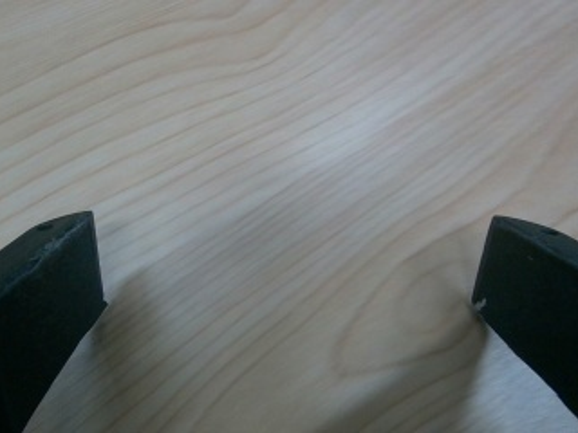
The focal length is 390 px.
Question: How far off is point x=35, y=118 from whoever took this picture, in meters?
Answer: Around 0.120 meters.

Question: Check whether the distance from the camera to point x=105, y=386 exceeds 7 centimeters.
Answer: Yes.

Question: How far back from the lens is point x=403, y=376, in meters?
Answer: Around 0.094 meters.

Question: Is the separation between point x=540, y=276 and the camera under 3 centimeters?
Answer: No.

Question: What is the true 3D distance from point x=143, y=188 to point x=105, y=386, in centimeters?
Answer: Around 5.4 centimeters.

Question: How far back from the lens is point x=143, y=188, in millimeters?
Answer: Around 111 millimeters.

